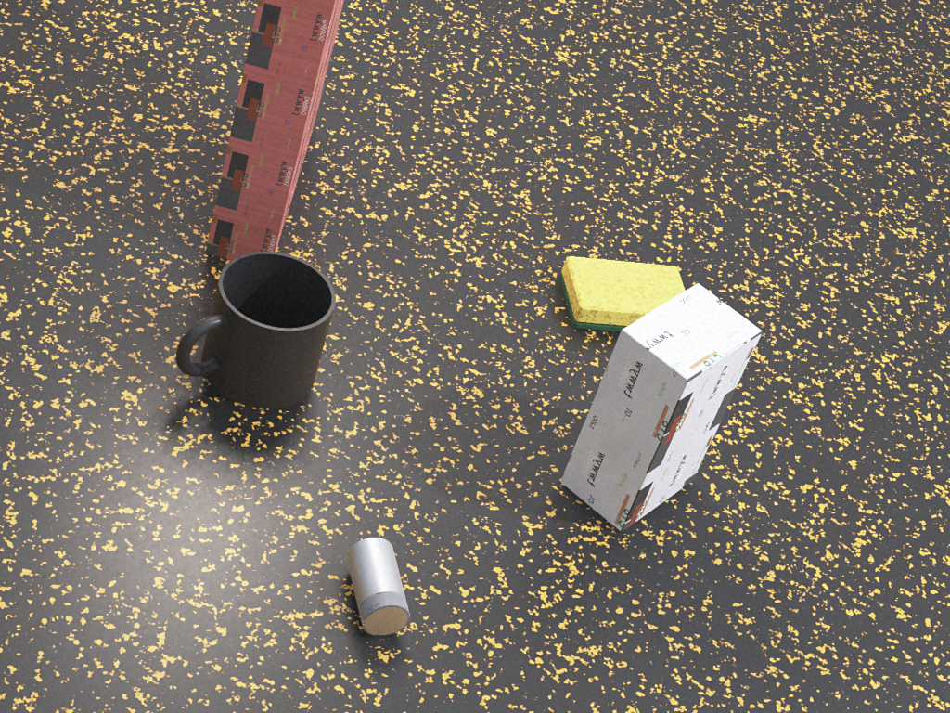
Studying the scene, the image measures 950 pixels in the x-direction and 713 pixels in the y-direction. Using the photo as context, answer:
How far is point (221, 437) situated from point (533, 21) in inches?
27.67

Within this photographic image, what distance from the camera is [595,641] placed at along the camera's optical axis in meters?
1.42

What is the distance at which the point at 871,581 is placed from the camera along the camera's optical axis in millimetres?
1532

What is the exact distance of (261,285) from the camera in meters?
1.53

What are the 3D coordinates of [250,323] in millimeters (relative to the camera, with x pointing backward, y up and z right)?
(-1451, 24, -162)

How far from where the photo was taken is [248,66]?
149.6 cm

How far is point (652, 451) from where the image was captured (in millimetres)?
1449

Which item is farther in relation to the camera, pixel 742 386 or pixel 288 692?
pixel 742 386

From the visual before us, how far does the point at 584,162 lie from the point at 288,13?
1.490 ft

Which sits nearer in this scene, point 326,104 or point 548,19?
point 326,104

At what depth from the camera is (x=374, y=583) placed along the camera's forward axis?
1.36 m

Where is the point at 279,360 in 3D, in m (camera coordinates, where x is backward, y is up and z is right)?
(-1.472, -0.003, -0.143)

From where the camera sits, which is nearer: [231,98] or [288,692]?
[288,692]

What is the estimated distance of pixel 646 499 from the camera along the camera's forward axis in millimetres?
1499

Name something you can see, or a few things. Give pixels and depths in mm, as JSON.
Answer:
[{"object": "battery", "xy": [378, 587], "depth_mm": 1360}, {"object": "mug", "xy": [258, 349], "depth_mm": 1464}]

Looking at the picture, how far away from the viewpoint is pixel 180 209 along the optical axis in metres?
1.65

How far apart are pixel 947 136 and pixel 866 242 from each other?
242 mm

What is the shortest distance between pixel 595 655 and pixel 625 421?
0.563 ft
